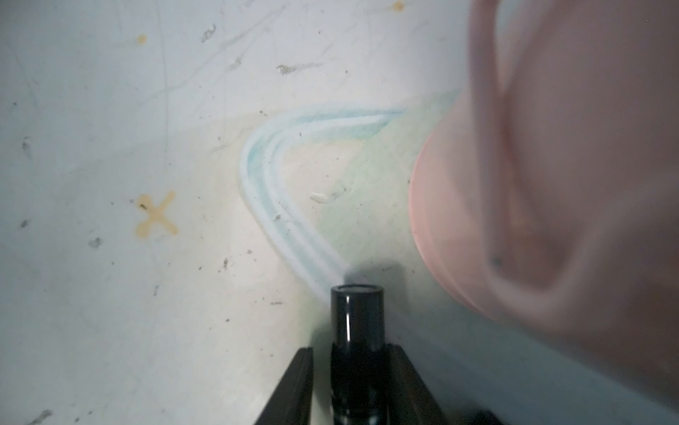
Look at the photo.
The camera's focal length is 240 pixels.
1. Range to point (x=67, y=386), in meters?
0.103 m.
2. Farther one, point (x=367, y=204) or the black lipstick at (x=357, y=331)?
Point (x=367, y=204).
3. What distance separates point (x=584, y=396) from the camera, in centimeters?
9.4 cm.
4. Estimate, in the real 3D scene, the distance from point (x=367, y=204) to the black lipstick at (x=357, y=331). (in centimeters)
4.8 cm.
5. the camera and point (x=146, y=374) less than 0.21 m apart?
Yes.
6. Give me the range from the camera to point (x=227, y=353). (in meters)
0.101 m.
